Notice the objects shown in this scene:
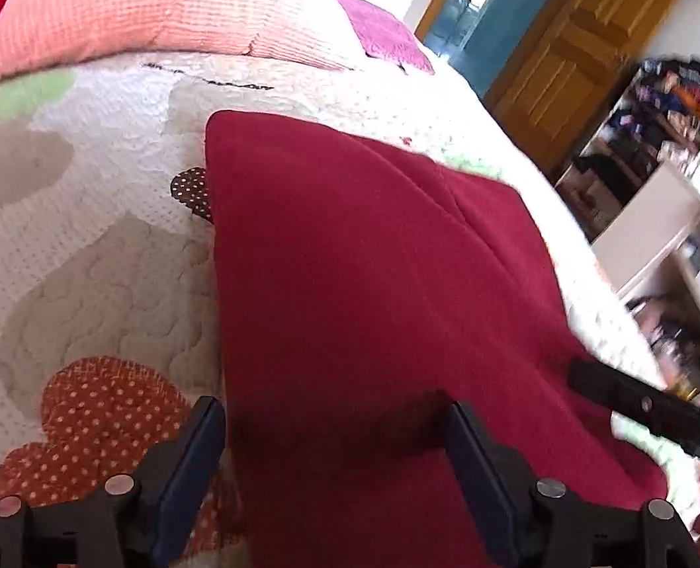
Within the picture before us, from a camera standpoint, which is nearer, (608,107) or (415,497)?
(415,497)

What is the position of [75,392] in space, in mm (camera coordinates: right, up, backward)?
(-103, -40, -124)

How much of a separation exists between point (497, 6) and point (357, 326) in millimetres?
3390

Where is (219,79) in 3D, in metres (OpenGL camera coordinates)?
(-0.114, 0.184, -0.318)

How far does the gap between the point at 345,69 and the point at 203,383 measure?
1.370 ft

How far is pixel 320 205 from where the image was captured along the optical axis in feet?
0.555

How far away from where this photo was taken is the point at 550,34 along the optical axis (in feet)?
7.461

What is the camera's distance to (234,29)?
0.338 m

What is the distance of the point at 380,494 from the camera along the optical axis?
11.2cm

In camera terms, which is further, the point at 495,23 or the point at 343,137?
the point at 495,23

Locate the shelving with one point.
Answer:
(689, 248)

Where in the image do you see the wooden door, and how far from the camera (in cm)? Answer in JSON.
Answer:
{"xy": [590, 30], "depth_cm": 194.5}

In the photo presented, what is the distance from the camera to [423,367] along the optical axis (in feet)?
0.438

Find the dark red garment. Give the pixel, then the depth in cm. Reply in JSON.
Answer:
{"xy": [372, 301], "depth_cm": 14.5}

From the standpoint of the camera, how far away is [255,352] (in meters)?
0.134

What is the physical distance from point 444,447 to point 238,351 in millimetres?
75

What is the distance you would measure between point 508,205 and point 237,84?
0.249 metres

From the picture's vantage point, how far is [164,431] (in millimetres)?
128

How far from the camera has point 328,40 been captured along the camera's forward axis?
15.67 inches
